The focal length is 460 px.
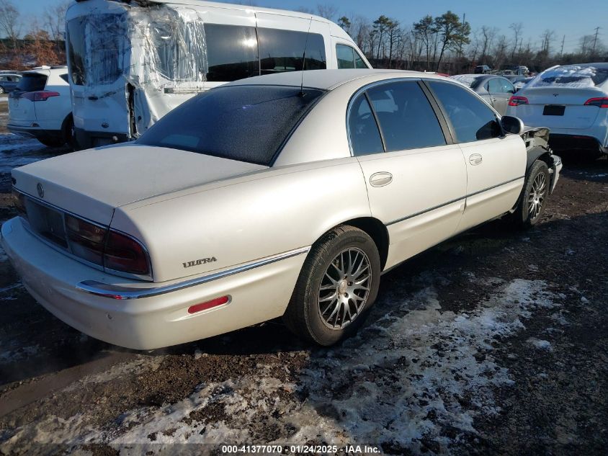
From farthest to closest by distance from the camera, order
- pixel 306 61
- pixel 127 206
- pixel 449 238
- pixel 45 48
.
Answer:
pixel 45 48 → pixel 306 61 → pixel 449 238 → pixel 127 206

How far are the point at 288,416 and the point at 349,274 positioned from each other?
92cm

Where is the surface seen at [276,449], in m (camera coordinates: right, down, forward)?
(-0.12, 0.95, 1.99)

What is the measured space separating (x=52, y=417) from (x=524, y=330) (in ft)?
8.94

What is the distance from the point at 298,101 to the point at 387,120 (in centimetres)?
66

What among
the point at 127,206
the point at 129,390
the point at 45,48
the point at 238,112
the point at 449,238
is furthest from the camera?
the point at 45,48

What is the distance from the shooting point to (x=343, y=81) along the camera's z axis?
297 cm

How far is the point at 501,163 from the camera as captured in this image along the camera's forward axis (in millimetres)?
3946

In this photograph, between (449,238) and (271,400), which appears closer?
(271,400)

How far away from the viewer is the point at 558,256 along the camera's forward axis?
4190 mm

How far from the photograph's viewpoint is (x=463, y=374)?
2.51 meters

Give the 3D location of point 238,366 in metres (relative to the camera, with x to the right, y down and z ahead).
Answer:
(-0.36, 0.77, 2.57)

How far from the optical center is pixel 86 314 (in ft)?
6.84

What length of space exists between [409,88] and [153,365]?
2562mm

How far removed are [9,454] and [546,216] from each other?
5446 mm

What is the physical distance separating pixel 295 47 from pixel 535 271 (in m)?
5.33

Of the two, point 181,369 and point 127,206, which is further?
point 181,369

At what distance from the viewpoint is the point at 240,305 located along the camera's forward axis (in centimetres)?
224

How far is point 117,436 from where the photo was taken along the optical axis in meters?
2.06

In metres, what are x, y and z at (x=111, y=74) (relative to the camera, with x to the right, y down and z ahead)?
(-2.50, -1.99, 5.98)

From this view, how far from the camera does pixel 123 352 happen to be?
2.70 metres

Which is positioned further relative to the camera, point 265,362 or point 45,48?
point 45,48

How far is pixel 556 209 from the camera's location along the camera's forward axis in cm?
566
